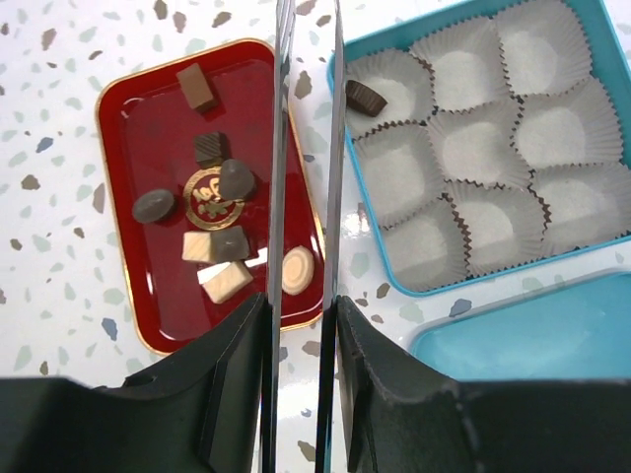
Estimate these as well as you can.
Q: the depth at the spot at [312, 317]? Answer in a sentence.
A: The z-distance from the camera to the spot at [312, 317] is 29.4 centimeters.
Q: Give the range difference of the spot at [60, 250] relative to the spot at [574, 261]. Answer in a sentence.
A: The range offset of the spot at [60, 250] beyond the spot at [574, 261] is 5.7 centimeters.
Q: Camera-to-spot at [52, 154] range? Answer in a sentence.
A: Looking through the camera, the spot at [52, 154] is about 35.5 centimeters away.
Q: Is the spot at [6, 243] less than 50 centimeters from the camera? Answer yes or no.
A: Yes.
